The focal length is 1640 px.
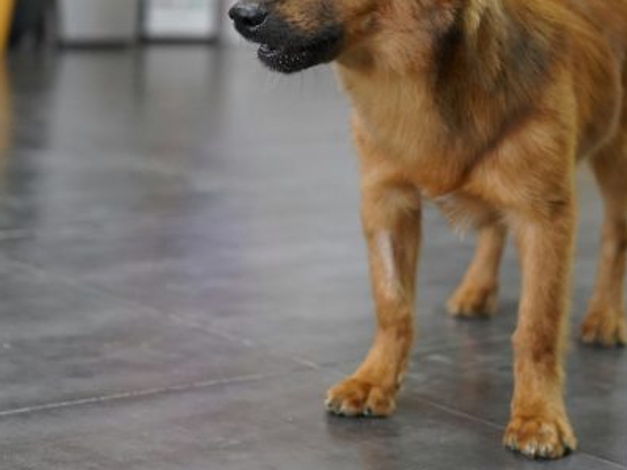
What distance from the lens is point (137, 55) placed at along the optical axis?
6.85m

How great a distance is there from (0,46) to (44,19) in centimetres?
40

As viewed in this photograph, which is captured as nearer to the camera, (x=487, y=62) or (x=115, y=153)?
(x=487, y=62)

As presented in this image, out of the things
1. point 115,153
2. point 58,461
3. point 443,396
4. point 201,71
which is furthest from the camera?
point 201,71

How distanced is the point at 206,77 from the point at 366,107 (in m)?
4.15

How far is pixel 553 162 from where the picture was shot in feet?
6.66

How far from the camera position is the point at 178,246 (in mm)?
3060

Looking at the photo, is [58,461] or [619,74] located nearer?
[58,461]

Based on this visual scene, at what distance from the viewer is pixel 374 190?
2.11 meters

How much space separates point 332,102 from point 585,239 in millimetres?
2406

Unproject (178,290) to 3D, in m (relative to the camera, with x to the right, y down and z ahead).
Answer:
(-0.22, 0.09, 2.71)

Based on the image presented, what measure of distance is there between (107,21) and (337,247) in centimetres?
422

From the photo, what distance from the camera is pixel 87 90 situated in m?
5.46

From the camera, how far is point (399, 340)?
2145 millimetres

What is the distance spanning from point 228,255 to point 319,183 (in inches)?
37.6

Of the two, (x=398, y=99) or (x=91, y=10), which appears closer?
(x=398, y=99)

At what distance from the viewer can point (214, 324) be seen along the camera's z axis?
98.5 inches

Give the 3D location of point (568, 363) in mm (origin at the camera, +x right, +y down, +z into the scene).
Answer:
(377, 190, 2465)

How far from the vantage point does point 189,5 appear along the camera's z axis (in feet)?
25.3

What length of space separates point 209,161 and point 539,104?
86.3 inches

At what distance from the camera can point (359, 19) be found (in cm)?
196

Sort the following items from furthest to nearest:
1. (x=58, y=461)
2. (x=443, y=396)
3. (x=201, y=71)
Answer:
(x=201, y=71)
(x=443, y=396)
(x=58, y=461)

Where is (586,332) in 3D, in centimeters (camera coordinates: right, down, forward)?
(43, 15, 260)
